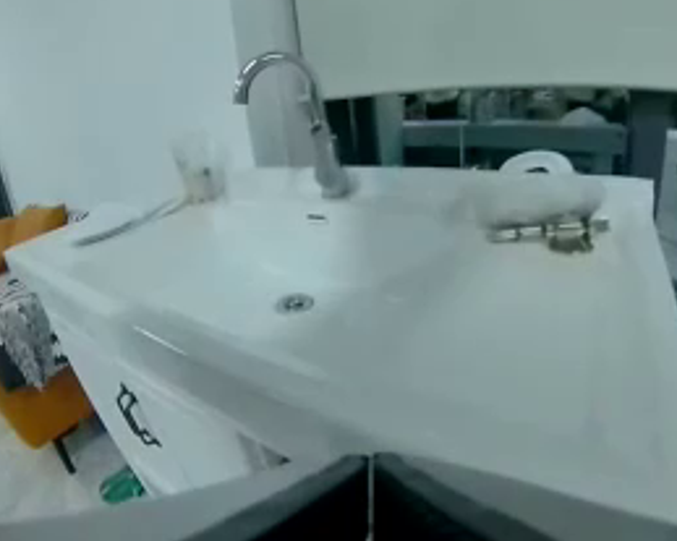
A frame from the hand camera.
I wonder if pixel x=252, y=129 is further away from the camera than the faucet near x=330, y=168. yes
Pixel x=69, y=100 is it farther from camera than pixel x=518, y=40? yes
Let me know the depth of pixel x=30, y=150. (Unit: metres) Leave out the unit. 1.808
what depth is pixel x=192, y=372 at
(Unit: metres) Leave out the unit. 0.299
